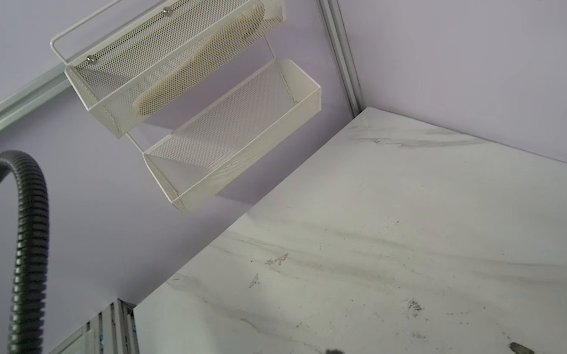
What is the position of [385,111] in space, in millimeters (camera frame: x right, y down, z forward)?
(245, -144, 735)

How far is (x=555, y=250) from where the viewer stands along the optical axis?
372 mm

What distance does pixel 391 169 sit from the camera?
1.960 feet

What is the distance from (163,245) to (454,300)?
576 millimetres

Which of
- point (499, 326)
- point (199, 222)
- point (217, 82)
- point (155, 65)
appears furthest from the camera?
point (199, 222)

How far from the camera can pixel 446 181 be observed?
518mm

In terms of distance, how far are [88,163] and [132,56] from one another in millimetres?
197

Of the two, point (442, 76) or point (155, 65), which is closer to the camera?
point (155, 65)

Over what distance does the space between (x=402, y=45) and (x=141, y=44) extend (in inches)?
18.49

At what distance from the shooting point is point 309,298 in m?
0.48

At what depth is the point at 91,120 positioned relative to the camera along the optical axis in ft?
1.79

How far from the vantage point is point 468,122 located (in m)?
0.56

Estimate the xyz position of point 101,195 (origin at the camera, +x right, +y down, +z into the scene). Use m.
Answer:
(-0.345, 0.034, 0.595)

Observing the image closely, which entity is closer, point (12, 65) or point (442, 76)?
point (12, 65)

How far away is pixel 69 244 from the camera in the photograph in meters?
0.60

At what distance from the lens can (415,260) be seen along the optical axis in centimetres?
44.6

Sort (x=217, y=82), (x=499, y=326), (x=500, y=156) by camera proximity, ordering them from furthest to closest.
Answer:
(x=217, y=82) > (x=500, y=156) > (x=499, y=326)

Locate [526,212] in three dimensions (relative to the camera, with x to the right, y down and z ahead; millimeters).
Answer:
(344, 47, 421)

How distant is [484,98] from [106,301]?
2.726ft

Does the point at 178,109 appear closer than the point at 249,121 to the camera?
Yes

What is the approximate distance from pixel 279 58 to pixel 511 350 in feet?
1.89

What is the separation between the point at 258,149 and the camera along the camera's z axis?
560 millimetres

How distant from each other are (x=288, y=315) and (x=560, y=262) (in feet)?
1.21
